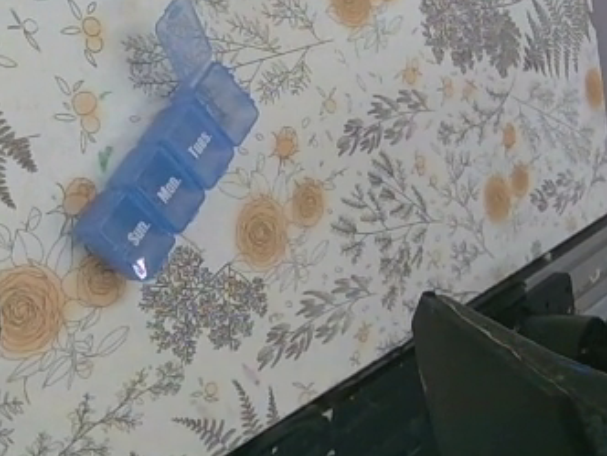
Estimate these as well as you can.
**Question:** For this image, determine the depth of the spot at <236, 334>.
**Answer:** 39.2 cm.

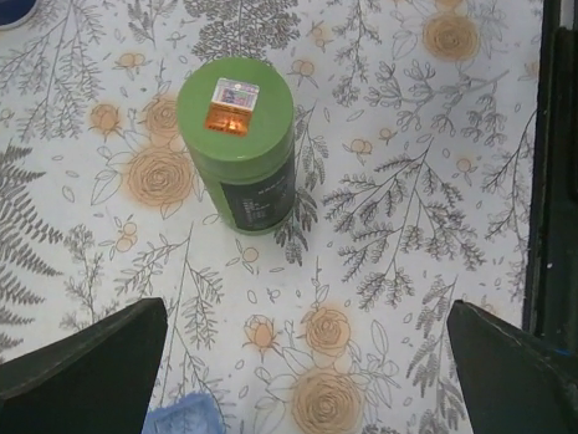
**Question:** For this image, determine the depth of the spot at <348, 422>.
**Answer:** 26.4 cm.

